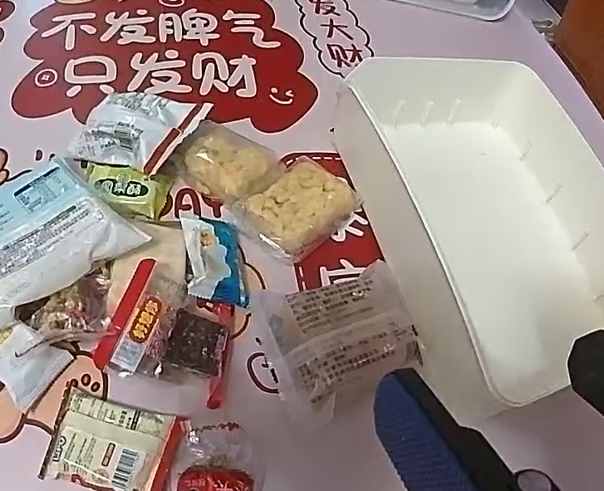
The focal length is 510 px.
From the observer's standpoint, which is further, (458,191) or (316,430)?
(458,191)

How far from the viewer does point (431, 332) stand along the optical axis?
0.36 meters

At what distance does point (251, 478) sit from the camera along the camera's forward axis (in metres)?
0.30

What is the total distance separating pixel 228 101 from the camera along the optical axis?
0.50 meters

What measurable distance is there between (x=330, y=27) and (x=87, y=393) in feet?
1.70

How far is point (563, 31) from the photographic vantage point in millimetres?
2068

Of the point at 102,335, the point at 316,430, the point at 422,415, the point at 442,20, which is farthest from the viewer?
the point at 442,20

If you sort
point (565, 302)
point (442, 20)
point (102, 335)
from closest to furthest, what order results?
1. point (102, 335)
2. point (565, 302)
3. point (442, 20)

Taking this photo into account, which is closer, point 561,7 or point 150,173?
point 150,173

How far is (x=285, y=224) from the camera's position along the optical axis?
394 millimetres

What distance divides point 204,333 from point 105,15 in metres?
0.44

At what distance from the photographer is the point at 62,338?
11.89 inches

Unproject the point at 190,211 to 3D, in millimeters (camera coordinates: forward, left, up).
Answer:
(418, 92, 28)

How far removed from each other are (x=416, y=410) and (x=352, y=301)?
25.3cm

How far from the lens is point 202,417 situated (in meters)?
0.33

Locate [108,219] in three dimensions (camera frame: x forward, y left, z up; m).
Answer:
(0.341, 0.135, 0.018)

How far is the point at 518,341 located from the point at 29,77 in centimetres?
54.7

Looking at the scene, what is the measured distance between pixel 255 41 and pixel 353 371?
410 millimetres

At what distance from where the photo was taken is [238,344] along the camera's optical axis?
0.36m

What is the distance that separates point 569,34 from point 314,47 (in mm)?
2074

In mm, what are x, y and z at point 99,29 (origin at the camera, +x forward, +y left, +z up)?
(534, 229, 260)

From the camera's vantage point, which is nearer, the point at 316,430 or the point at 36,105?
the point at 316,430

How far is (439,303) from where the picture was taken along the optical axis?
346 millimetres
